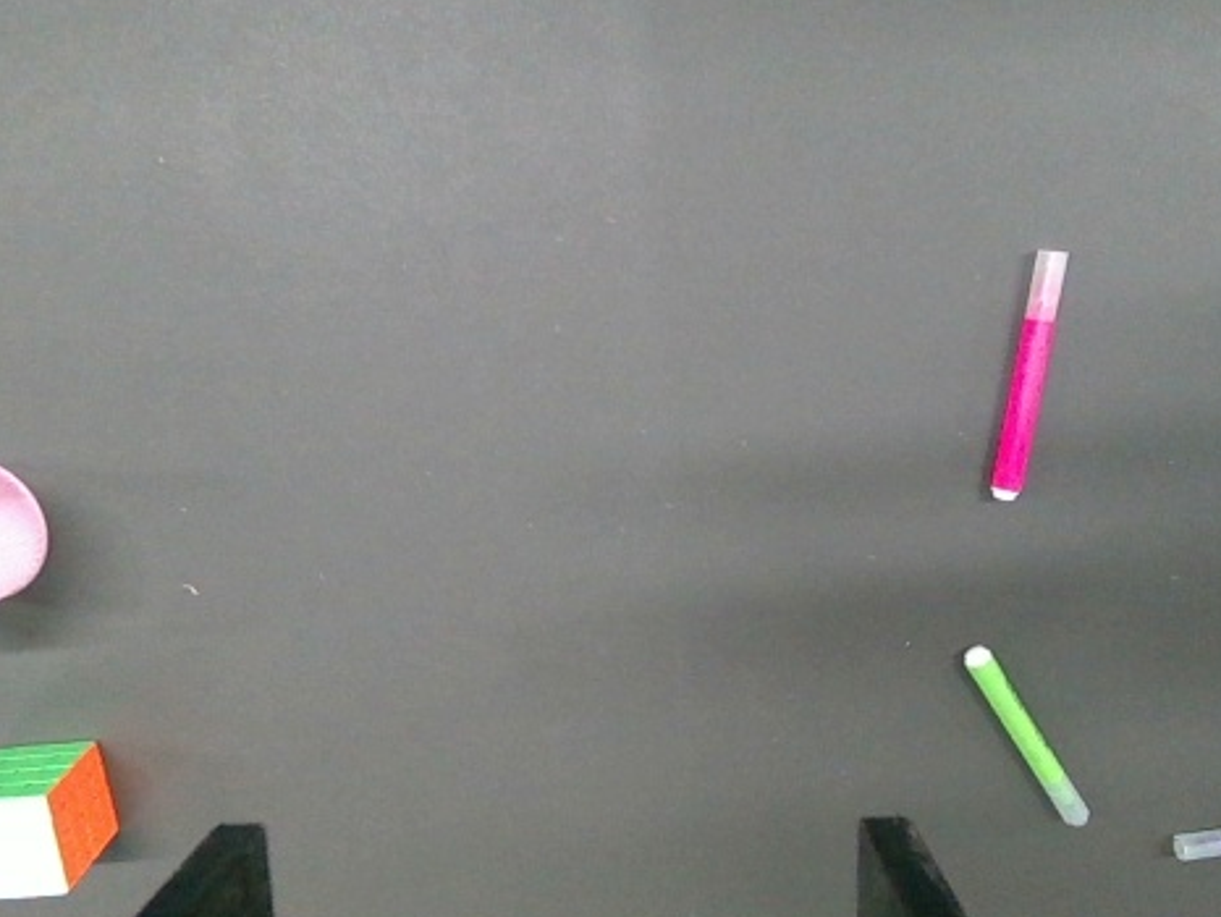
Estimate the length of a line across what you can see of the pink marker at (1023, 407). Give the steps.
Real size ~ 12.9 cm
Opposite edges: (1006, 498), (1053, 253)
Size in the image = sqrt((1053 - 1006)**2 + (498 - 253)**2) = 249 px
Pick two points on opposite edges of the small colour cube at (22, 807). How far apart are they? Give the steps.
Real size ~ 8.2 cm
Opposite edges: (17, 749), (30, 897)
Size in the image = sqrt((30 - 17)**2 + (897 - 749)**2) = 149 px
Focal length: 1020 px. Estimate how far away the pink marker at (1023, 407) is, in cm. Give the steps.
Distance = focal length * real size / size in the image = 1020 * 12.9 / 249 = 52.8 cm
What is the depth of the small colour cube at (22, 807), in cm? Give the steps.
Distance = focal length * real size / size in the image = 1020 * 8.2 / 149 = 56.1 cm
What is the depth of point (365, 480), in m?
0.544
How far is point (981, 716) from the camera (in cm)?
59.1
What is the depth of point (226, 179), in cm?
50.1
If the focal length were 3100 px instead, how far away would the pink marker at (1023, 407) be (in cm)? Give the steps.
Distance = focal length * real size / size in the image = 3100 * 12.9 / 249 = 160.6 cm
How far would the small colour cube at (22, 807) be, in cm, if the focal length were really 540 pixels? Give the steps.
Distance = focal length * real size / size in the image = 540 * 8.2 / 149 = 29.7 cm
